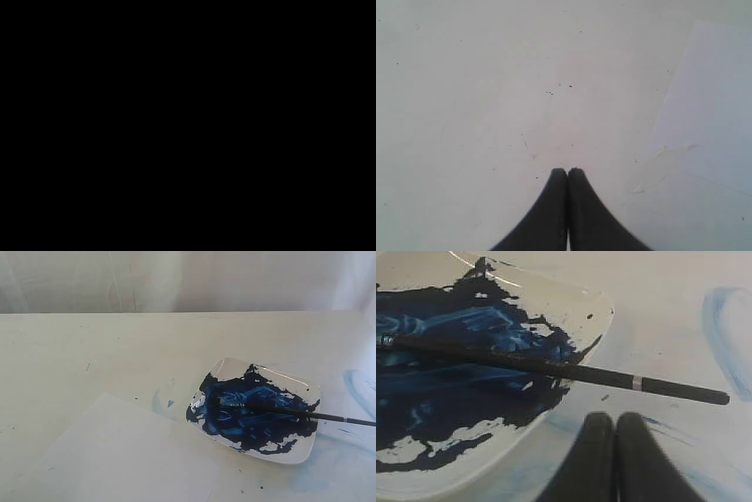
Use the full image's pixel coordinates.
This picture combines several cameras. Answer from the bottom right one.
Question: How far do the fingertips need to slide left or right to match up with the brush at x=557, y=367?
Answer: left 33 mm

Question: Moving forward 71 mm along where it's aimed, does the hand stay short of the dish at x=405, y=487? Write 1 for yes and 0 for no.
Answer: 1

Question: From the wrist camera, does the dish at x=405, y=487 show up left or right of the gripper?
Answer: left

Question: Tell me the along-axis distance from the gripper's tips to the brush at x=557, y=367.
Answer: 211 mm

